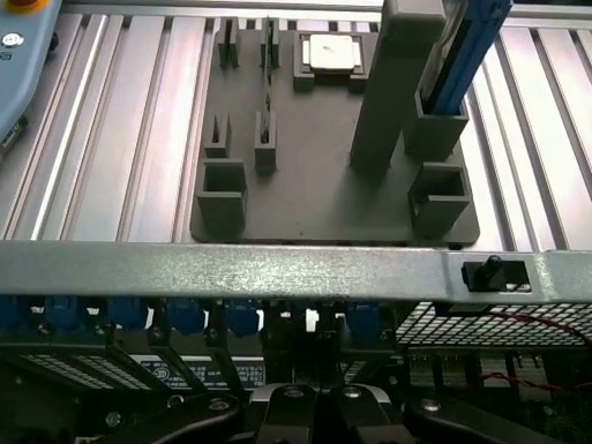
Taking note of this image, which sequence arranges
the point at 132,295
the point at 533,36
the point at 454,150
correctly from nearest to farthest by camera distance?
the point at 132,295 → the point at 454,150 → the point at 533,36

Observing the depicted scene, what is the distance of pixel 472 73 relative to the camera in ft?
0.98

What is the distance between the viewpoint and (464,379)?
0.819ft

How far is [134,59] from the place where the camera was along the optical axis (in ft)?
1.34

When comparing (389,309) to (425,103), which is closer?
(389,309)

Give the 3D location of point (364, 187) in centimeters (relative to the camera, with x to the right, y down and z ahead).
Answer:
(5.1, -2.6, 34.2)

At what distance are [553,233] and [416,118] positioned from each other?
0.13 m

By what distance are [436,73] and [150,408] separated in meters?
0.28

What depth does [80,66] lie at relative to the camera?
400 millimetres

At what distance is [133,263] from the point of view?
0.426 ft

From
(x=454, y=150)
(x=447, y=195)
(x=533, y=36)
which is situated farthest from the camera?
(x=533, y=36)

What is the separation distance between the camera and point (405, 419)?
102 mm

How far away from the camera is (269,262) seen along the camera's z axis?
0.13 m

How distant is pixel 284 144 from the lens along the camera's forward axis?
1.176 feet

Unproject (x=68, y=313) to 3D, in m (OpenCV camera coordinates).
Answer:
(-0.077, 0.031, 0.152)

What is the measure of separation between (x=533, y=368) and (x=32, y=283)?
0.24 metres

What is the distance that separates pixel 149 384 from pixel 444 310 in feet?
0.52

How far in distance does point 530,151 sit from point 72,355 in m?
0.36

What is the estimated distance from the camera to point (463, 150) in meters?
0.37

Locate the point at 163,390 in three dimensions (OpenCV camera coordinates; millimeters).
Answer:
(-73, 93, 249)

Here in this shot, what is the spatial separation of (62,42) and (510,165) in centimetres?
41.0

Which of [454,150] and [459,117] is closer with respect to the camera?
[459,117]

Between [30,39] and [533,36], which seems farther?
[533,36]
